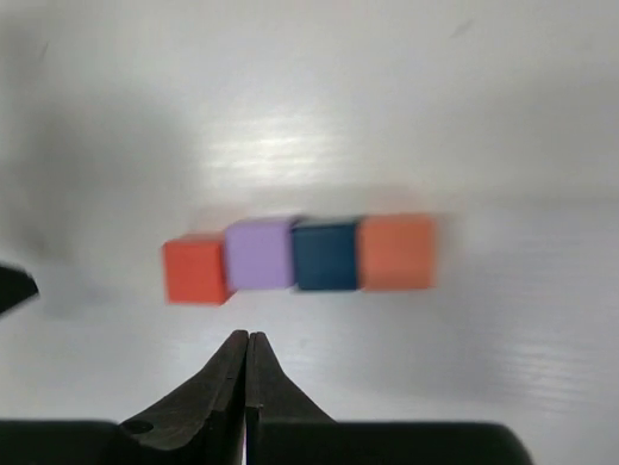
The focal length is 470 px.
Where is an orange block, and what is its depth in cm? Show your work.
Position in the image: (394, 243)
Edge pixels: (357, 252), (436, 252)
Apparent span = 436 - 357 = 79 px
Physical span: about 3.2 cm
Depth = focal length * physical span / apparent span = 470 * 3.2 / 79 = 19.0 cm
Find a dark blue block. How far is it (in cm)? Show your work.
Position in the image: (323, 243)
Edge pixels: (324, 221), (324, 290)
Apparent span = 290 - 221 = 69 px
Physical span: about 3.0 cm
Depth = focal length * physical span / apparent span = 470 * 3.0 / 69 = 20.4 cm
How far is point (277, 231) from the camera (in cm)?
20.6
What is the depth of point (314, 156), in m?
0.22
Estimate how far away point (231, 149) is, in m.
0.23
